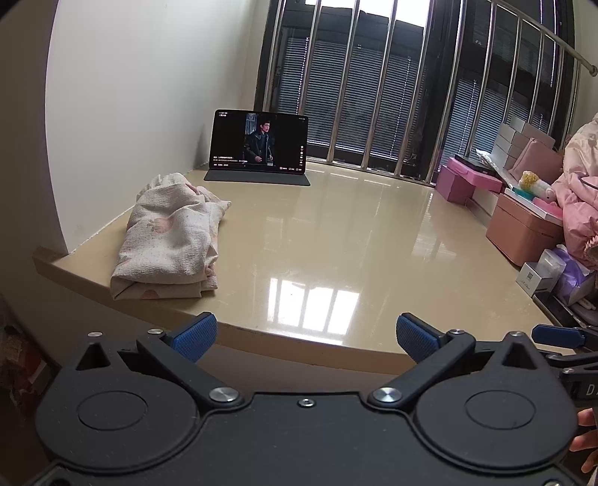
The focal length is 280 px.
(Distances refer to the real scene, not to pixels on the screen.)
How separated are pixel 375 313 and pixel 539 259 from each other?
43.6cm

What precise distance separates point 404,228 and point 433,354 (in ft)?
1.787

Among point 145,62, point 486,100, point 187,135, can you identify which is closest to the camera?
point 145,62

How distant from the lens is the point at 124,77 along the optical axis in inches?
13.99

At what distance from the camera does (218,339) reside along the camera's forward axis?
30.3 centimetres

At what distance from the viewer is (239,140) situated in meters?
0.761

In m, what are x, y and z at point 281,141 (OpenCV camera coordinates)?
(-0.073, -0.312, 0.787)

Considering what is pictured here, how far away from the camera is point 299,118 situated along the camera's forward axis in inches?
30.94

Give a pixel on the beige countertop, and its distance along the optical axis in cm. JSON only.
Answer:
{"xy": [336, 232], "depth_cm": 52.5}

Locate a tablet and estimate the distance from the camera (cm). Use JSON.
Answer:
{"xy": [259, 144], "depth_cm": 77.5}

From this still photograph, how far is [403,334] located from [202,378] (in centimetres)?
9.8

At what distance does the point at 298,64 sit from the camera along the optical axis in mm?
876

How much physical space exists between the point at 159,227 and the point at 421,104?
0.986 metres

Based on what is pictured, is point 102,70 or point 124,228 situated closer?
point 102,70

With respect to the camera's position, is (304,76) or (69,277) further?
(304,76)

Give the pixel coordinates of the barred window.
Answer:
[373,85]

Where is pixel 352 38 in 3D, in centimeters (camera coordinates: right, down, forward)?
(15.5, -70.9, 74.8)

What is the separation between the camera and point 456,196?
84.3 centimetres

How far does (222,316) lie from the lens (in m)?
0.303

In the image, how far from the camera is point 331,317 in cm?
32.9
